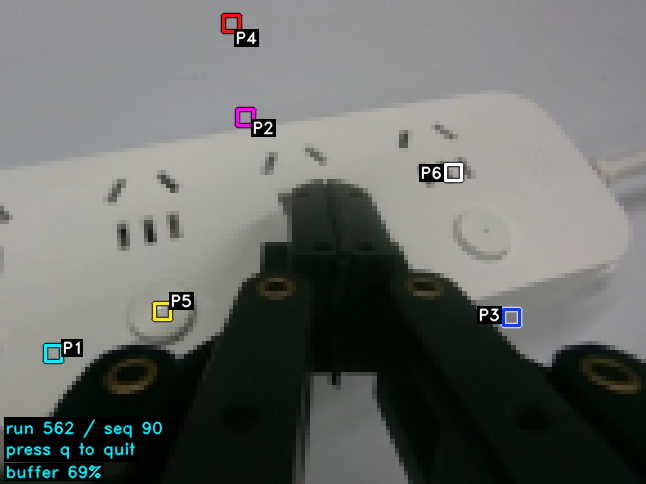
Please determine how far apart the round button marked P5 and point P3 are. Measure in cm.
approximately 10.4 cm
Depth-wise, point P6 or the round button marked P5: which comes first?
the round button marked P5
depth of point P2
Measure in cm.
approximately 17.3 cm
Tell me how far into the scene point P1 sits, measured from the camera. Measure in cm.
approximately 9.0 cm
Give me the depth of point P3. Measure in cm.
approximately 13.9 cm
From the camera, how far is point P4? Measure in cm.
approximately 20.2 cm
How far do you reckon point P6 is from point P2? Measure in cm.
approximately 8.6 cm
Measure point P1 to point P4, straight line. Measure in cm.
approximately 17.0 cm
